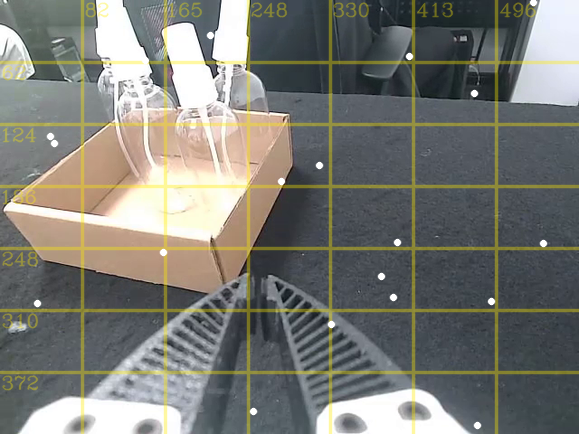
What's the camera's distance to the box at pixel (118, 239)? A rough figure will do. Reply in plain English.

I'd say 25cm.

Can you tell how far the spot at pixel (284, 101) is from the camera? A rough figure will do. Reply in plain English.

I'd estimate 44cm.

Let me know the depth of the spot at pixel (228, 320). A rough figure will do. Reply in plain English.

Depth: 11cm.

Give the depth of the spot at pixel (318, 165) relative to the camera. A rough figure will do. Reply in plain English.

Looks like 34cm.

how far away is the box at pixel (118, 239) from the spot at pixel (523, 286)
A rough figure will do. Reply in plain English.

roughly 24cm

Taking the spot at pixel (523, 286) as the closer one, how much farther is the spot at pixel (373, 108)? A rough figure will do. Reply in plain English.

About 16cm further away.

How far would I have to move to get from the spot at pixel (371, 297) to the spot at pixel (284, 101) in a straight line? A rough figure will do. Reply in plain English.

About 26cm apart.

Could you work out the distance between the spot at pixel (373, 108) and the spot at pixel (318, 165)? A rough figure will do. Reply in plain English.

Around 10cm, point to point.

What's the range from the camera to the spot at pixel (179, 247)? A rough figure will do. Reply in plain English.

Close to 24cm.

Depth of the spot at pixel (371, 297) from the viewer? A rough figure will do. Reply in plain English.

Maybe 24cm.

